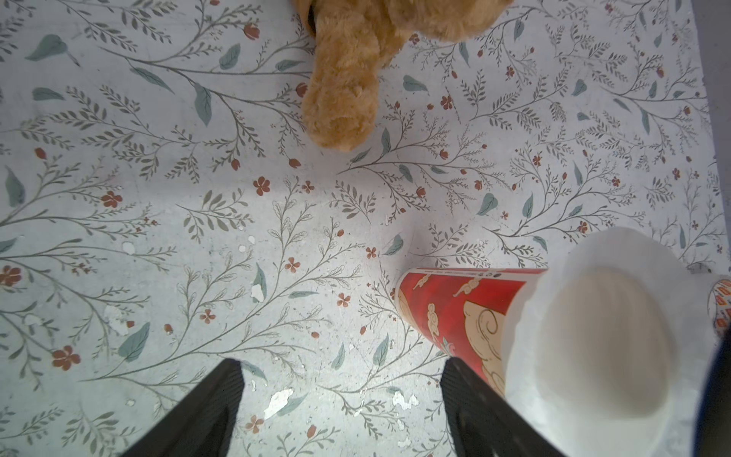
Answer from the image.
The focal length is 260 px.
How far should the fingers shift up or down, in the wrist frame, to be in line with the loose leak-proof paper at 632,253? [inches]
1.0 inches up.
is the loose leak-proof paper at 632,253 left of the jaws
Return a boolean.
False
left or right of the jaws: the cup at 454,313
Right.
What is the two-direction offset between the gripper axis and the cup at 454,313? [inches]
2.7 inches right and 1.3 inches down.
